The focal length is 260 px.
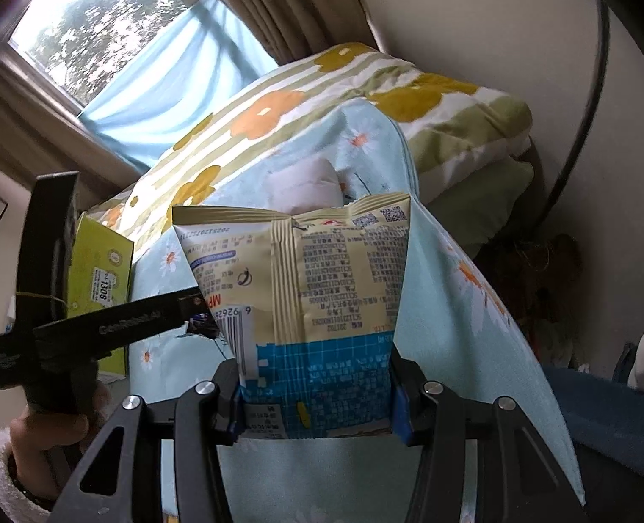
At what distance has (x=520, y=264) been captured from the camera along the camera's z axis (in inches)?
16.58

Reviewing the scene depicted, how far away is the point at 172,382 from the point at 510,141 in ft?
1.77

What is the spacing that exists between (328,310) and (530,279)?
537 millimetres

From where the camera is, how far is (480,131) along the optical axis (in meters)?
0.30

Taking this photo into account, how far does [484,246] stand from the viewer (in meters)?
0.47

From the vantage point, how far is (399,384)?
7.5cm

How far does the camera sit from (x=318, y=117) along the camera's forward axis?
1.840ft

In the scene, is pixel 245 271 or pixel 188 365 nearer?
pixel 245 271

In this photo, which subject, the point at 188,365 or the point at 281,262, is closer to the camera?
the point at 281,262

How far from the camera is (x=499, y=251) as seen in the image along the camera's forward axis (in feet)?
1.48

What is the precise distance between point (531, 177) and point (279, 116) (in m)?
0.64

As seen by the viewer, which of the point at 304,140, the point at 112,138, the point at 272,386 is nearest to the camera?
the point at 272,386

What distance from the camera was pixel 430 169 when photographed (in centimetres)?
34.4

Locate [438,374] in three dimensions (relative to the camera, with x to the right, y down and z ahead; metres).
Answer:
(0.060, 0.057, 0.115)

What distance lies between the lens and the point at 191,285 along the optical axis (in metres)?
0.24

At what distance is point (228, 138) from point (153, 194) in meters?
0.36

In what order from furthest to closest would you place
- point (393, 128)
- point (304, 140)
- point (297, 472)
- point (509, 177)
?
point (509, 177) → point (304, 140) → point (393, 128) → point (297, 472)

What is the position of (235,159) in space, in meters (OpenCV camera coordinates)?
(-0.227, -0.271, 0.627)

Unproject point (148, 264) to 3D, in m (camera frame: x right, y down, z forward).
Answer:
(-0.236, 0.002, 0.299)

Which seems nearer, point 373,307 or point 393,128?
point 373,307

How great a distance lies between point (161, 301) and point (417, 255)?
0.15m

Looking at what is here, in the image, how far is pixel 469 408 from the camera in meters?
0.06

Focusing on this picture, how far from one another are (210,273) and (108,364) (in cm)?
27.5
